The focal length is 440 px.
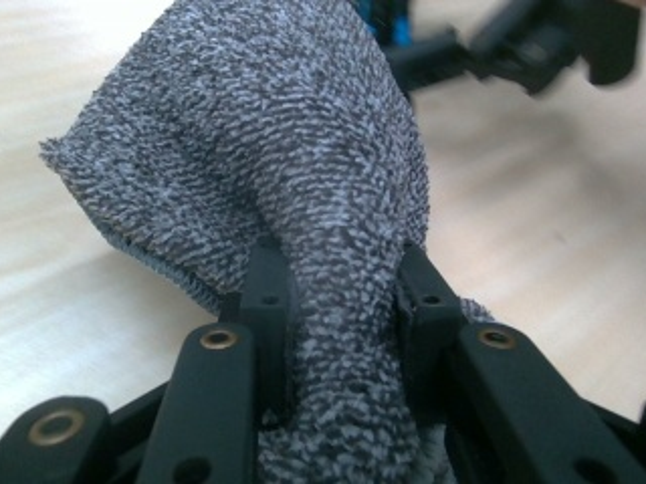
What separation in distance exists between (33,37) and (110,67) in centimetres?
3.8

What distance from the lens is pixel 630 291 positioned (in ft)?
0.765

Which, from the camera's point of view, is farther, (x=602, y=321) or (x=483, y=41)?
(x=602, y=321)

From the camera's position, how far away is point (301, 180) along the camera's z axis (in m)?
0.087

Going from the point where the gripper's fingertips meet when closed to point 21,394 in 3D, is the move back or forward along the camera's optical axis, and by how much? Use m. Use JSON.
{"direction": "forward", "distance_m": 0.023}

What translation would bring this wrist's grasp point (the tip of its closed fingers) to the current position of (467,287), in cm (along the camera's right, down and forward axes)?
(6.4, 1.3, 9.1)

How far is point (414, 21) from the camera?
0.908ft

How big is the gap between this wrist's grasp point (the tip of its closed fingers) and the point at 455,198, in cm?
13.2

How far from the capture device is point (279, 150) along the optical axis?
0.089m

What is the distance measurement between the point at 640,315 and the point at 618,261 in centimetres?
2.9

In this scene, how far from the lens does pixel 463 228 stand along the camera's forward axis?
219 millimetres

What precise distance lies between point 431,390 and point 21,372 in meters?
0.137

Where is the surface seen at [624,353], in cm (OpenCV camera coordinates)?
(14.1, 5.3, 21.5)

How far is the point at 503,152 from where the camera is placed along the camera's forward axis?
25.0cm

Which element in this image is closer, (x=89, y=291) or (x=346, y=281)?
(x=346, y=281)

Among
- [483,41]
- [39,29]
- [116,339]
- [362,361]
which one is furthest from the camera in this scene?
[39,29]

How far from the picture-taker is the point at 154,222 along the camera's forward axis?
94 millimetres

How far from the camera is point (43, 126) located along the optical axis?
0.586ft

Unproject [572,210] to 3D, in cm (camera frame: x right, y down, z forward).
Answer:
(13.4, -1.7, 24.6)

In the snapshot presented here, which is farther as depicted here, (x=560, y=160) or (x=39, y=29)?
(x=560, y=160)

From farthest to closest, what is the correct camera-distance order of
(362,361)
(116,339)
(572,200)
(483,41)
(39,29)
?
(572,200)
(39,29)
(483,41)
(116,339)
(362,361)

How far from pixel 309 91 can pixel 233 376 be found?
6.1 centimetres

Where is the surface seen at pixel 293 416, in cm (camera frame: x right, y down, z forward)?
(-0.5, 3.0, 7.6)

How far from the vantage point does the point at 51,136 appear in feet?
0.583

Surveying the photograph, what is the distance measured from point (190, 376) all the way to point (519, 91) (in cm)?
28.1

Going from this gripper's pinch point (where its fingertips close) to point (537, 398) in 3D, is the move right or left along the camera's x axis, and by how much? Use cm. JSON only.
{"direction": "right", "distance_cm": 2.7}
